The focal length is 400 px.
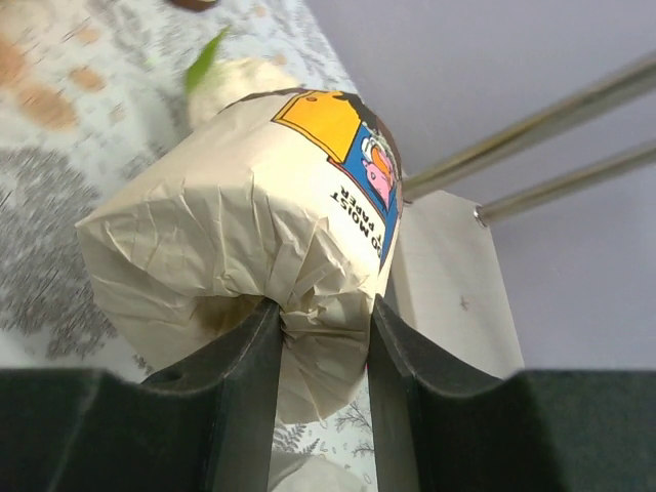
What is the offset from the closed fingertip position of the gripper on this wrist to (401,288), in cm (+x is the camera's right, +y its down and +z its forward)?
(6.6, 1.5, 20.8)

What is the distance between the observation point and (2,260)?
0.218 m

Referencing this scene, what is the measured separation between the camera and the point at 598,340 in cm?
54.1

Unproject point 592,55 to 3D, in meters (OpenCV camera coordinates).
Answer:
(0.268, -0.197, 0.404)

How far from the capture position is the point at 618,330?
52.2cm

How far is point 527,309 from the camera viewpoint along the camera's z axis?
570 mm

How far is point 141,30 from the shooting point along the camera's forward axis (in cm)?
32.3

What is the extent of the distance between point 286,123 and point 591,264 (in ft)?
1.653

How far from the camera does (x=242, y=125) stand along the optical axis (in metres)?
0.141

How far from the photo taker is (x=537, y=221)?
0.508 m

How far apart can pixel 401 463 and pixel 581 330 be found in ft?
1.900

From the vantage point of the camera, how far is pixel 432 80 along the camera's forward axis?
0.487 m

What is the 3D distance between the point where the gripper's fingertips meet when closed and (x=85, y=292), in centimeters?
17.1

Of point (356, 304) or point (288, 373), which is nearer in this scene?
point (356, 304)

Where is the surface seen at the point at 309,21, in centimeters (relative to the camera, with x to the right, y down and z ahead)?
(-2.4, -28.3, 49.3)

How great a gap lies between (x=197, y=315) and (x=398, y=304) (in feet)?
0.817

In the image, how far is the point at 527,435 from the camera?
3.6 cm

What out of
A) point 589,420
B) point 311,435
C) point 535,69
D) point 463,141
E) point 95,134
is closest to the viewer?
point 589,420

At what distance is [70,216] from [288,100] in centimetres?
17.5

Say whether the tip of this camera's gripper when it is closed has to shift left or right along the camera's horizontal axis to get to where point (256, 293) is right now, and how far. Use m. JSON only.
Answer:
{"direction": "left", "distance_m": 0.020}

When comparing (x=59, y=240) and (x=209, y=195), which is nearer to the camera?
(x=209, y=195)

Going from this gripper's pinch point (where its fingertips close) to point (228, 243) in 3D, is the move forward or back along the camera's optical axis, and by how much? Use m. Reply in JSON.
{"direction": "back", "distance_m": 0.033}

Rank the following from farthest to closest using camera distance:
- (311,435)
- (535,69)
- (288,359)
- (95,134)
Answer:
(535,69), (311,435), (95,134), (288,359)

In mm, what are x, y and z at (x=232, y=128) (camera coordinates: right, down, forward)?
(-34, -43, 141)

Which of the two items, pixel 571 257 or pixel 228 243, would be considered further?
pixel 571 257

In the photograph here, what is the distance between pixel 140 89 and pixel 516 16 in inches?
14.94

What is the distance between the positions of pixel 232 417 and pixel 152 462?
23mm
